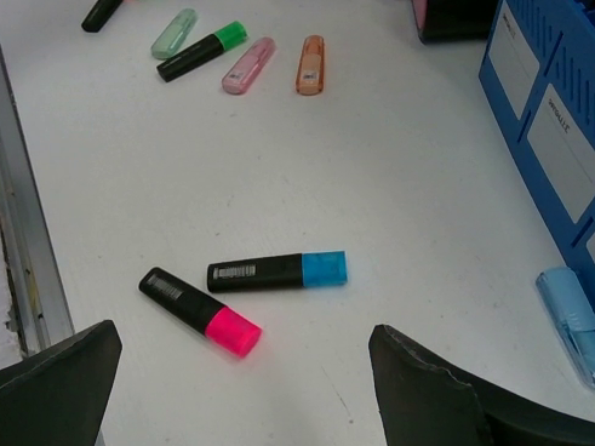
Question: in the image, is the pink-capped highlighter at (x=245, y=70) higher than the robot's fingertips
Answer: yes

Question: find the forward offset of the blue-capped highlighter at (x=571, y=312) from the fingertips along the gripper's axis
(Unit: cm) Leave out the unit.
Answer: 10.0

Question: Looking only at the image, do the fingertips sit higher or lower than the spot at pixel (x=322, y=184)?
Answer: lower

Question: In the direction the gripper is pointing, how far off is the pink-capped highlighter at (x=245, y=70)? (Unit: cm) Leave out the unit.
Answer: 39.2

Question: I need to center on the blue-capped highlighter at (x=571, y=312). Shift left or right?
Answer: right

